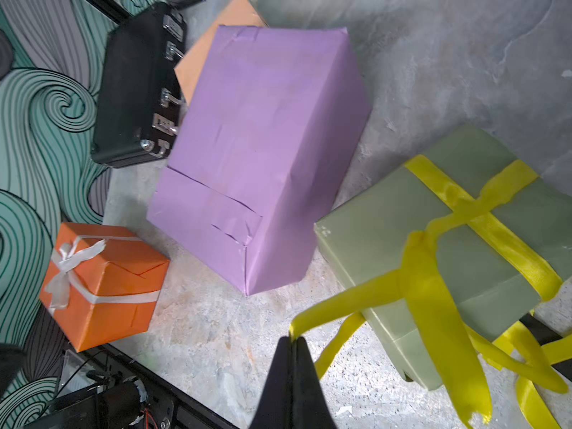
**Question:** Let me know the depth of the spot at pixel column 536, row 117.
**Answer:** 247 mm

**Question:** Let me know the depth of the spot at pixel column 391, row 119.
**Answer:** 309 mm

**Question:** Let me know the depth of the spot at pixel column 566, row 408.
**Answer:** 210 mm

**Question:** Let me know the depth of the spot at pixel column 437, row 188.
**Answer:** 187 mm

**Question:** Let me know the depth of the spot at pixel column 299, row 99.
**Answer:** 220 mm

**Question:** Let me know the depth of the spot at pixel column 458, row 197.
**Answer:** 180 mm

**Question:** Is distance camera to the spot at pixel column 483, row 56 smaller than 200 mm?
**Answer:** No

